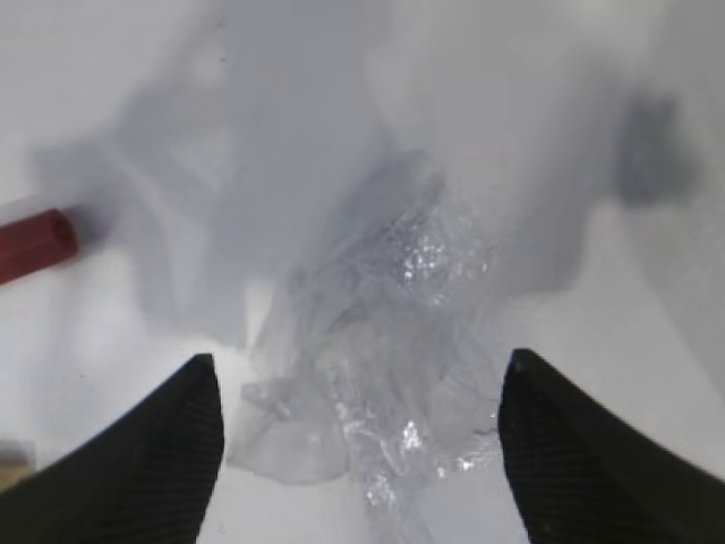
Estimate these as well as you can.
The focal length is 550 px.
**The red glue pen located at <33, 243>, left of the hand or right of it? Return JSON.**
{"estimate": "left"}

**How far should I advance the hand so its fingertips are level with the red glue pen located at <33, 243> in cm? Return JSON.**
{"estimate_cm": 1.2}

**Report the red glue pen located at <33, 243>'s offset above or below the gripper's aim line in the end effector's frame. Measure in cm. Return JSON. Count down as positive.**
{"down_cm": -2.5}

